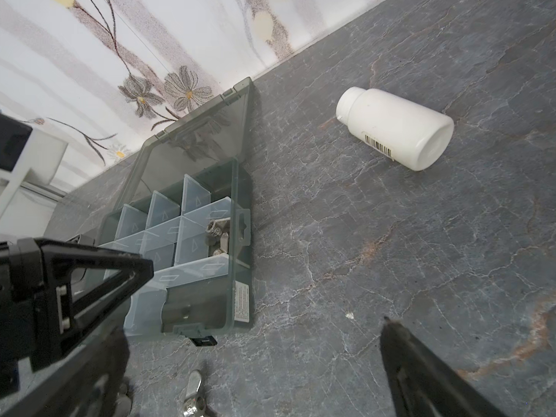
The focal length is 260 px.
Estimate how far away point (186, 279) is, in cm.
33.5
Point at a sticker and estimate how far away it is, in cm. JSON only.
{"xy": [242, 288], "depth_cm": 27.3}
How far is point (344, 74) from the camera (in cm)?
35.9
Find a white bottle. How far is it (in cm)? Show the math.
Pixel: (399, 127)
Opposite edges: (337, 105), (444, 148)
Size in pixels = √((444 − 337)² + (148 − 105)²) = 115 px
Physical size ≈ 11.0 cm
Distance from the camera = focal length × physical size / size in pixels = 260 × 11.0 / 115 = 24.9 cm
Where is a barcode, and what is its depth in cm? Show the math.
Pixel: (371, 141)
Opposite edges: (364, 138), (391, 154)
Size in pixels = √((391 − 364)² + (154 − 138)²) = 31 px
Physical size ≈ 3.0 cm
Distance from the camera = focal length × physical size / size in pixels = 260 × 3.0 / 31 = 25.2 cm
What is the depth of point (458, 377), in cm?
6.9
